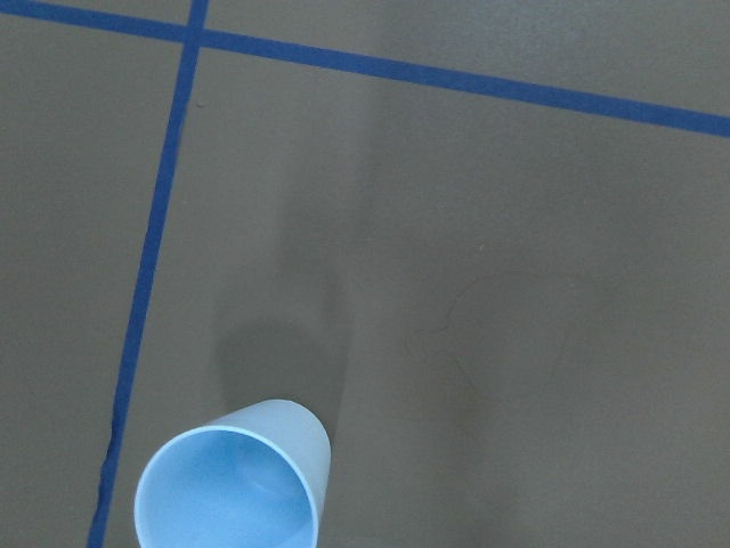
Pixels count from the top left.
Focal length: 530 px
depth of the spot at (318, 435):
26.2 cm
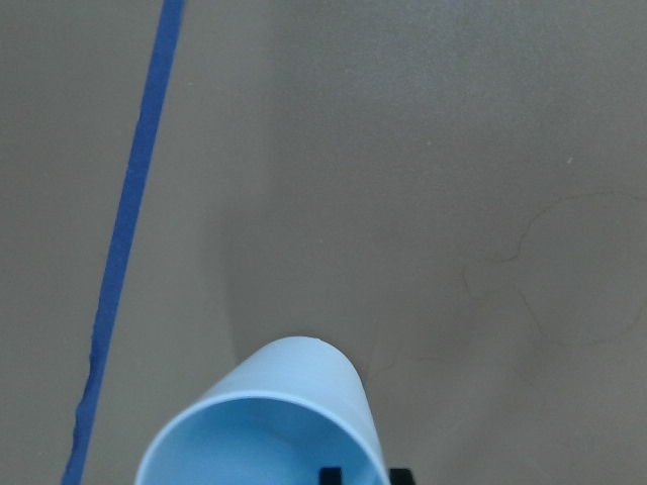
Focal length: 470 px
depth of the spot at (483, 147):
20.1 cm
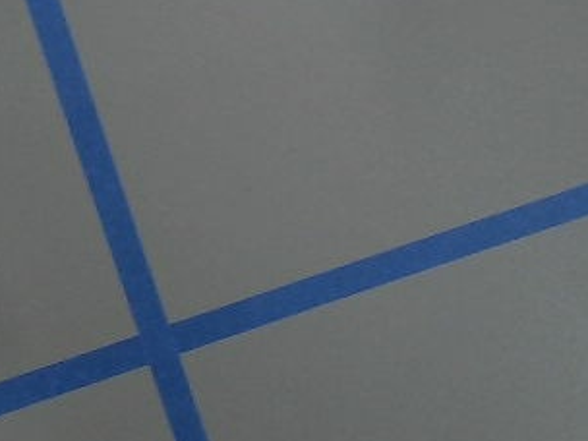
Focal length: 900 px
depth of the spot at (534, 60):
30.0 cm
